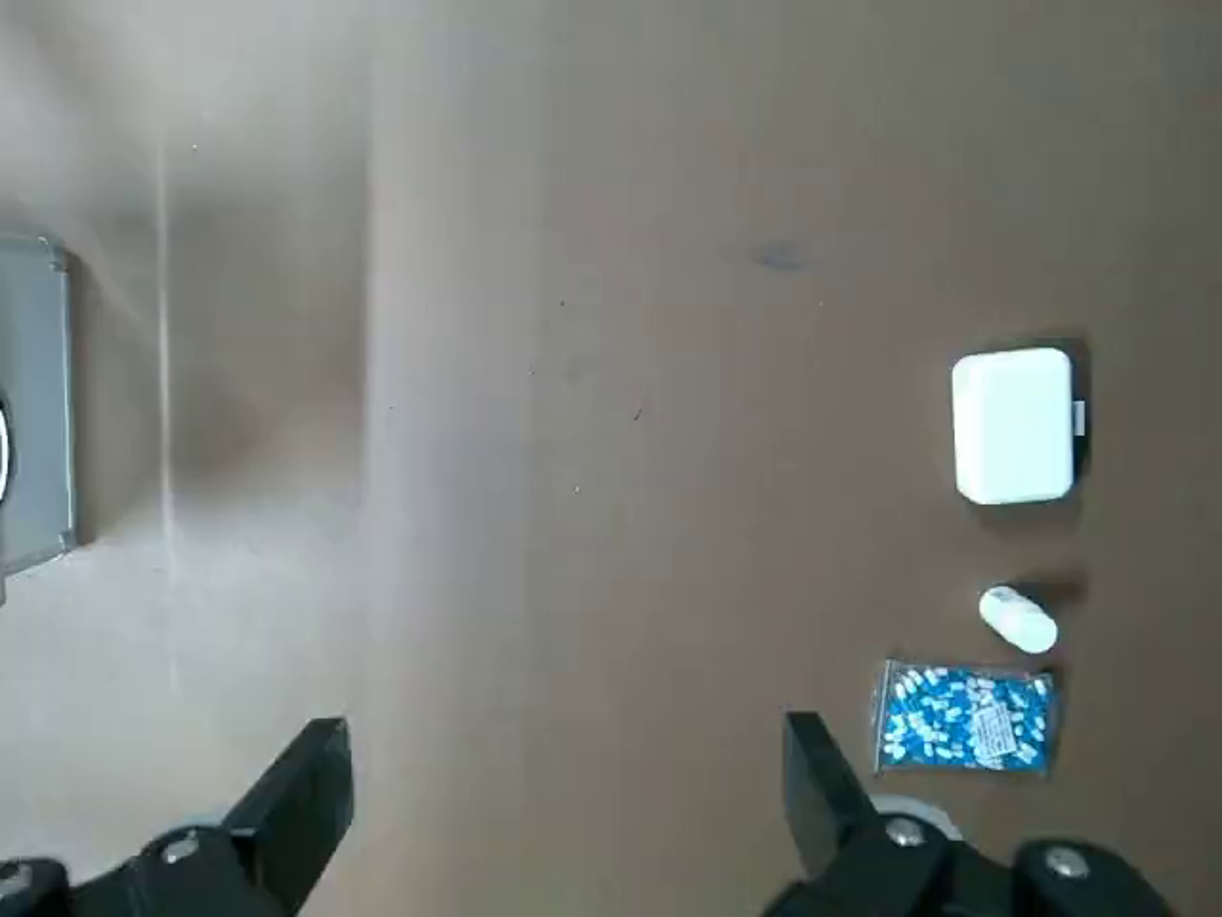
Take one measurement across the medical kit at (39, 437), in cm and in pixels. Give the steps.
True span ≈ 24.3 cm
Edge pixels: (39, 239), (39, 564)
Apparent span = 564 - 239 = 325 px
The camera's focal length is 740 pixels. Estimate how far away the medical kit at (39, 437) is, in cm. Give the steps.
Depth = focal length · true span / apparent span = 740 · 24.3 / 325 = 55.3 cm
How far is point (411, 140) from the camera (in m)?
0.54
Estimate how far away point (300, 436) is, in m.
0.58
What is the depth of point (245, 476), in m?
0.58
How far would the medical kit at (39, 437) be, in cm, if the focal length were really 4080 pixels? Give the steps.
Depth = focal length · true span / apparent span = 4080 · 24.3 / 325 = 305.1 cm
